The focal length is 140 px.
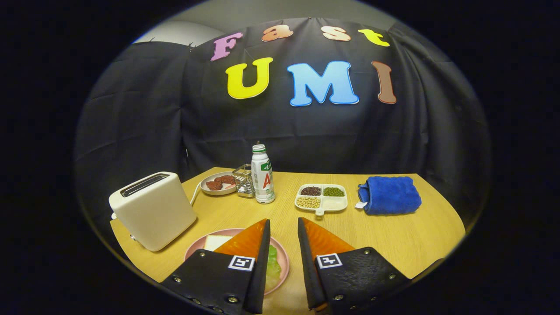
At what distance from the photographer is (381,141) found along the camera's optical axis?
0.612 metres

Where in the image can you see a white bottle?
[263, 175]

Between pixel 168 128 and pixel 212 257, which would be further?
pixel 168 128

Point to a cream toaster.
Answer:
[153,210]

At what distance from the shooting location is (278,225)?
355mm

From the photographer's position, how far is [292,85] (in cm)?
67.0

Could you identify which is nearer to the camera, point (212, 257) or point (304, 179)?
point (212, 257)

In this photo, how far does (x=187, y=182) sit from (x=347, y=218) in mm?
804

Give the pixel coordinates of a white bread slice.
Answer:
(217,241)

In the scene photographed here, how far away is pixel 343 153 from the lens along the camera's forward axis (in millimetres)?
687

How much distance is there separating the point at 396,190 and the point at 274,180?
493 mm

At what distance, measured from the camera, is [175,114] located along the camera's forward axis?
0.833m

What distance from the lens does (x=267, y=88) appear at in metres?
0.709

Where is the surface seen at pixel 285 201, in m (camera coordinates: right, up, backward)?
(0.007, -0.146, -0.470)

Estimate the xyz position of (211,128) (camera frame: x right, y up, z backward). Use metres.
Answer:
(-0.499, 0.276, -0.874)

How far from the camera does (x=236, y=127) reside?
82.5 centimetres

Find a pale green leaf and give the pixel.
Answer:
[274,264]

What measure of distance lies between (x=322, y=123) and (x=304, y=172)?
1.035 feet

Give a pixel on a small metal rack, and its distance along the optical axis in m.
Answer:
(244,180), 0.492 m

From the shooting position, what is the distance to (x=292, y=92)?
0.683 meters

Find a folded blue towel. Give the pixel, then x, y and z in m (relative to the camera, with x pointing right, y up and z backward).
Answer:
[389, 194], at (0.294, -0.101, -0.309)

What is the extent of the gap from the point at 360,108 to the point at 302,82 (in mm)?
339

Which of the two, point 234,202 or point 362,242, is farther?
point 234,202
